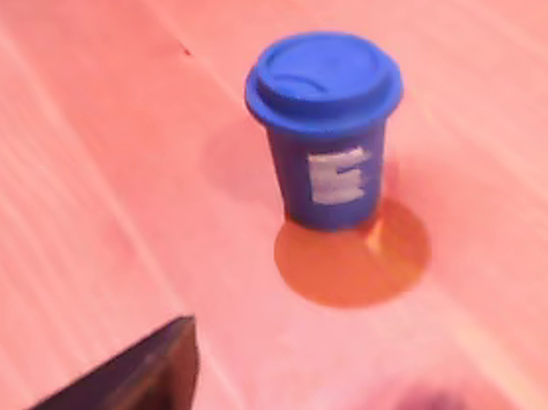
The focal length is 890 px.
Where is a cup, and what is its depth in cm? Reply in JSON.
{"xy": [322, 89], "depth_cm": 19.7}
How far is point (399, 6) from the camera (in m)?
0.303
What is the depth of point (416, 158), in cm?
24.2
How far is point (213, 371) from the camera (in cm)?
18.9
